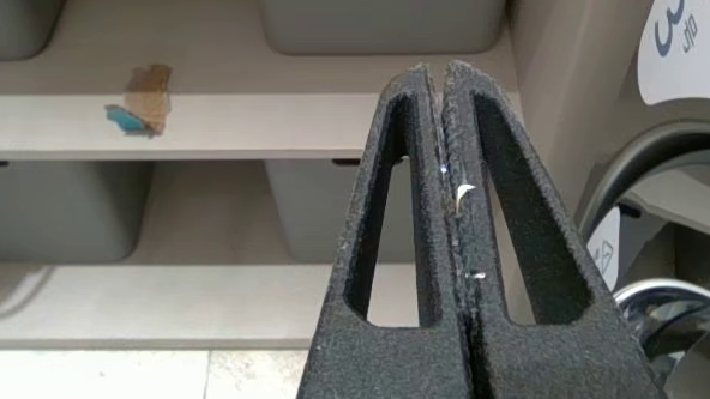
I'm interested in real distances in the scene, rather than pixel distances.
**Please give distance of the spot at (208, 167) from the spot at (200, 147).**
49.3cm.

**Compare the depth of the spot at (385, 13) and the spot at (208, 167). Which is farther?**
The spot at (208, 167).

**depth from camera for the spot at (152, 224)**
115.1cm.

